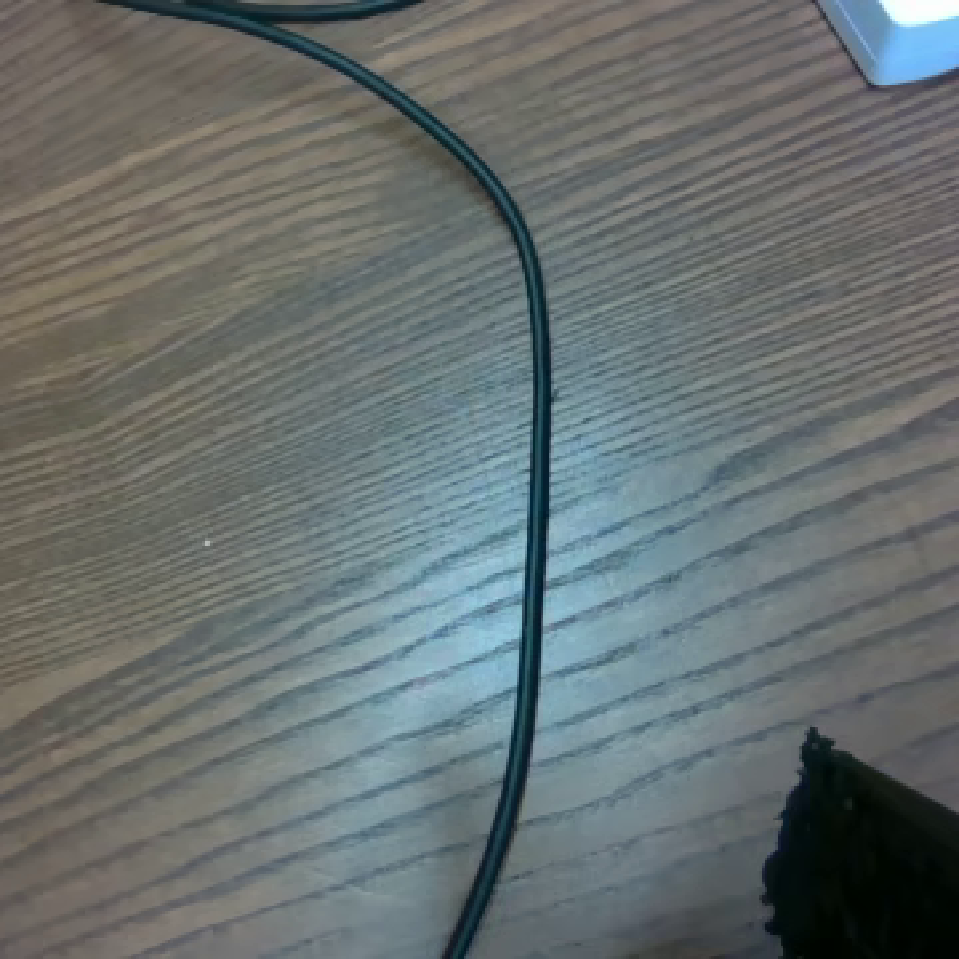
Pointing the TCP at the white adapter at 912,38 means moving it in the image up.
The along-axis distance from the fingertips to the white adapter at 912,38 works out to 0.166 meters.
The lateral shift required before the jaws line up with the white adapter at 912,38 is 0.131 meters right.
